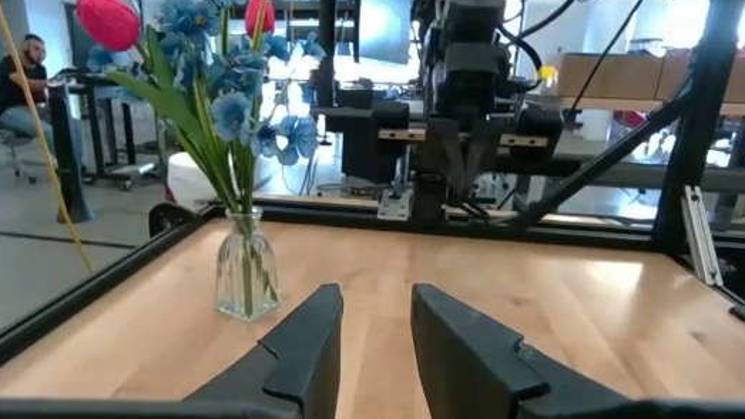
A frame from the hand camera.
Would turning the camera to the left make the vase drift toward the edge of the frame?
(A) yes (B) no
B
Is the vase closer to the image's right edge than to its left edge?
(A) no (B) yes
A
